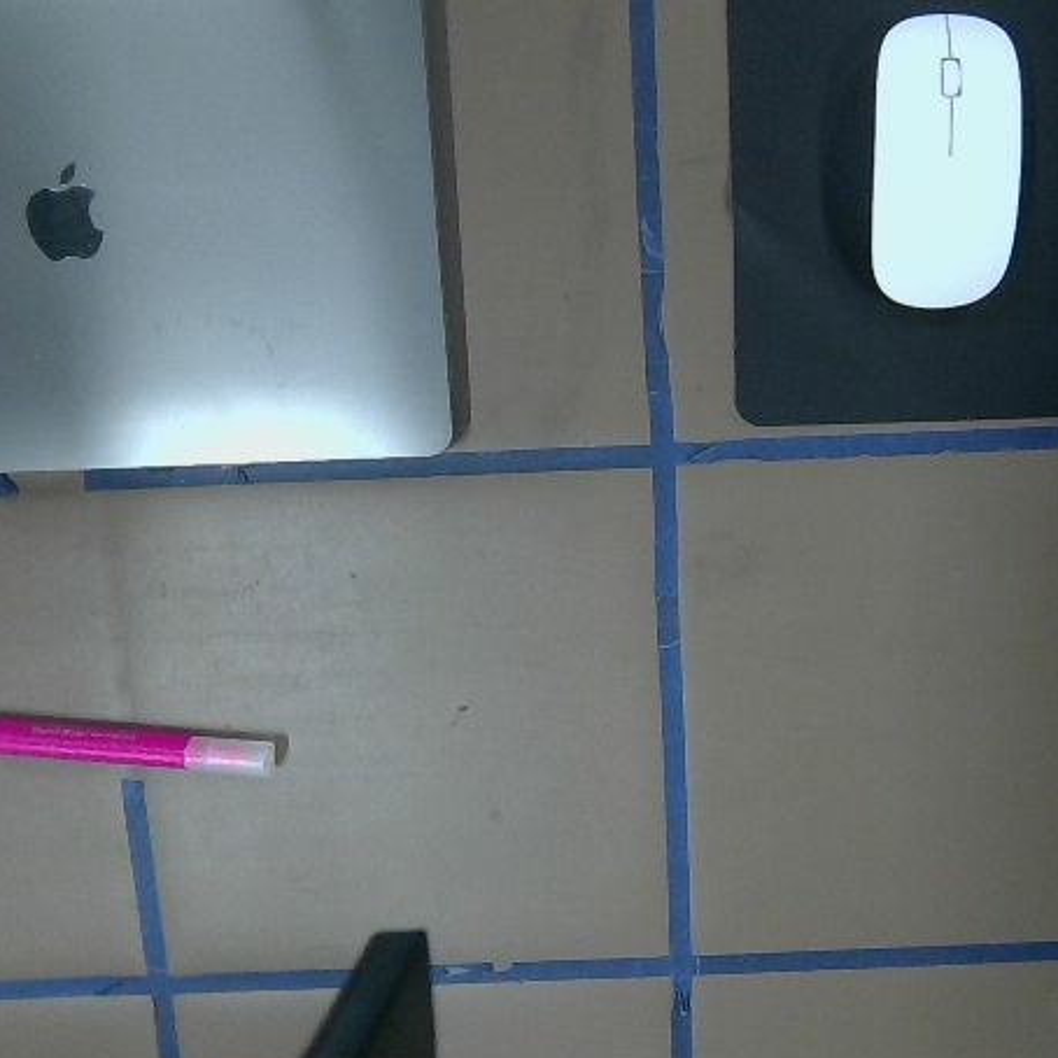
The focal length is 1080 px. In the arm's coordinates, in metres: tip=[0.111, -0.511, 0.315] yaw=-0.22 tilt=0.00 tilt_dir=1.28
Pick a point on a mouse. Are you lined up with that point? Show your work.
Mouse: pixel (947, 159)
Going straight down, the gripper lands at: (702, 610)
Offset right in the image ≈ 0.099 m
Offset up in the image ≈ 0.183 m
Image right, in the arm's axes = (cos(yaw), sin(yaw)) = (cos(-0.22), sin(-0.22)) = (0.976, -0.218)
Image up, in the arm's axes = (-sin(yaw), cos(yaw)) = (0.218, 0.976)
Move = offset right · image right + offset up · image up = 0.099 · (0.976, -0.218) + 0.183 · (0.218, 0.976) = (0.137, 0.157) m
Goal = tip + move = (0.111, -0.511) + (0.137, 0.157) = (0.248, -0.354) m
Length of the move = √(0.137² + 0.157²) = 0.208 m
Lined up (within 0.02 m)? 0.208 ≥ 0.02, so no
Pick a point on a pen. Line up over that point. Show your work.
Pen: pixel (124, 746)
Going straight down, the gripper lands at: (702, 610)
Offset right in the image ≈ -0.259 m
Offset up in the image ≈ -0.054 m
Image right, in the arm's axes = (cos(yaw), sin(yaw)) = (cos(-0.22), sin(-0.22)) = (0.976, -0.218)
Image up, in the arm's axes = (-sin(yaw), cos(yaw)) = (0.218, 0.976)
Move = offset right · image right + offset up · image up = -0.259 · (0.976, -0.218) + (-0.054) · (0.218, 0.976) = (-0.265, 0.004) m
Goal = tip + move = (0.111, -0.511) + (-0.265, 0.004) = (-0.154, -0.507) m
Length of the move = √((-0.265)² + 0.004²) = 0.265 m
Lined up to begin with (within 0.02 m)? 0.265 ≥ 0.02, so no
